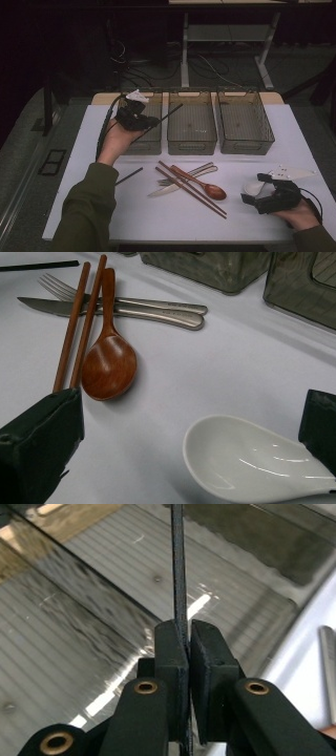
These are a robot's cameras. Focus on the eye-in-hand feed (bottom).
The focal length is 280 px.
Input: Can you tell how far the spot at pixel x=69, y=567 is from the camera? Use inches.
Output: 8.3 inches
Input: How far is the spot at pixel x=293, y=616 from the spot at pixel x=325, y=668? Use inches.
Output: 2.2 inches
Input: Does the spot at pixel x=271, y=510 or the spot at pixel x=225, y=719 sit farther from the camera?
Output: The spot at pixel x=271, y=510
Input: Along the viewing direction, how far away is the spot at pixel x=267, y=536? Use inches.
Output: 10.7 inches
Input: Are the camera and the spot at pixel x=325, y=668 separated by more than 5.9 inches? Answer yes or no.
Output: Yes
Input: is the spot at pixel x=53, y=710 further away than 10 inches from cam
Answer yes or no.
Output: No
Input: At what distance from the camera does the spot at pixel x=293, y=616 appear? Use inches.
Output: 10.9 inches
